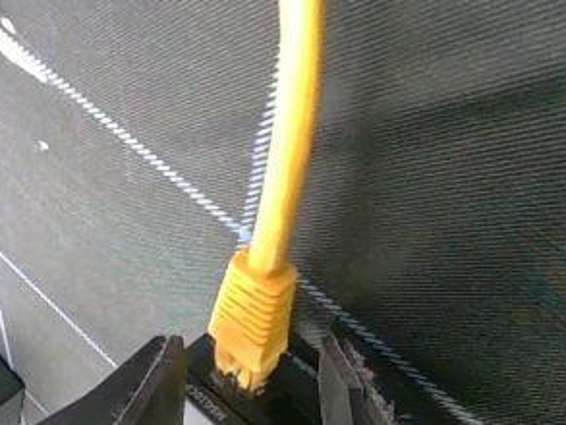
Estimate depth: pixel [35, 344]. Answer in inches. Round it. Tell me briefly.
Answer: Along the camera's viewing axis, pixel [35, 344] is 11 inches out.
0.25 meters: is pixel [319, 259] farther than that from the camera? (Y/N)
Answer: N
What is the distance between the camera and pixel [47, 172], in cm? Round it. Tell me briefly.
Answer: Measured from the camera, pixel [47, 172] is 20 centimeters away.
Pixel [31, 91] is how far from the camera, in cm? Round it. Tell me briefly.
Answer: The depth of pixel [31, 91] is 18 centimeters.
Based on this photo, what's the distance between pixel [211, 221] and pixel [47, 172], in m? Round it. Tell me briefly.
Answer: Taking depth into account, pixel [211, 221] and pixel [47, 172] are 0.07 meters apart.
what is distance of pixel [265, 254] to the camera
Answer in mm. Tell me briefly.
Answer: The estimated depth of pixel [265, 254] from the camera is 125 millimeters.
